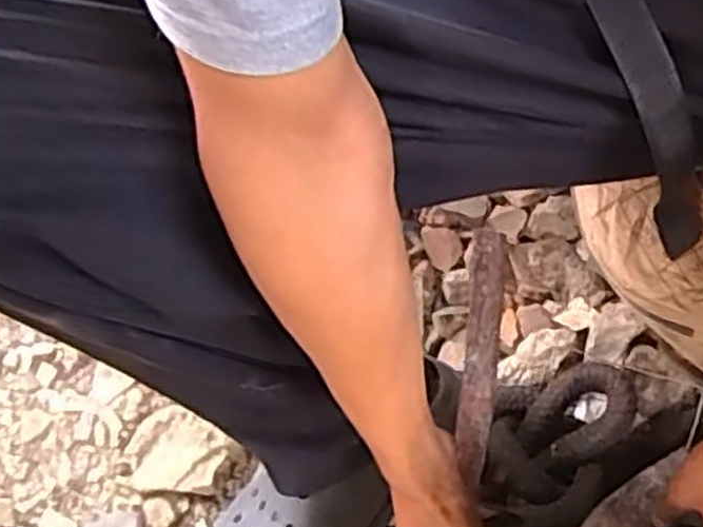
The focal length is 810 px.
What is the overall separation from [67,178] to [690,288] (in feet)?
1.231

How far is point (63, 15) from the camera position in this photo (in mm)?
355

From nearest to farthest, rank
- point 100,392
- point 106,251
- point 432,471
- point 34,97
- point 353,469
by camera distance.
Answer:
point 34,97
point 106,251
point 432,471
point 353,469
point 100,392

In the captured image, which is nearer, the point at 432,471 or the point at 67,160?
the point at 67,160

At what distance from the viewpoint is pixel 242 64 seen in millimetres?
314

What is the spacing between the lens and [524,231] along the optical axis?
30.28 inches

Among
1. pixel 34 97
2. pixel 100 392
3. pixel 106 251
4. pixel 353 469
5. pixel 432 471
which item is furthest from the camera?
pixel 100 392

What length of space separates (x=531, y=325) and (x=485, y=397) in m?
0.192

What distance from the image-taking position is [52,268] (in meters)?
0.394

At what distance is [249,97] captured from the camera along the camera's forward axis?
332mm

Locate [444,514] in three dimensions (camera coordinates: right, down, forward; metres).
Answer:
(0.060, 0.162, 0.516)

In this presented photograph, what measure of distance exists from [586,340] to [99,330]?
0.414m

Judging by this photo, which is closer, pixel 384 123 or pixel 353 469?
pixel 384 123

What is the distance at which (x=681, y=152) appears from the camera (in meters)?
0.404

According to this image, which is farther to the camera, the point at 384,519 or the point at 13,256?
the point at 384,519

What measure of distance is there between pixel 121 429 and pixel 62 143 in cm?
52.8

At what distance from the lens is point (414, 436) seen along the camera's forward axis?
49.6cm

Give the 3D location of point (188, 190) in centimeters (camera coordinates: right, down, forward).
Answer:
(-7.0, -3.2, 39.6)

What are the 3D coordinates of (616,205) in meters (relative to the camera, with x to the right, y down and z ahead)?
(0.189, -0.043, 0.560)

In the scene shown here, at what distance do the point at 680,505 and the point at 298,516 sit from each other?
0.296 metres

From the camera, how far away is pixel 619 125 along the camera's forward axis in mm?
394

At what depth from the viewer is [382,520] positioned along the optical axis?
677 millimetres

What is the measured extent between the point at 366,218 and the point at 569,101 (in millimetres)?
118
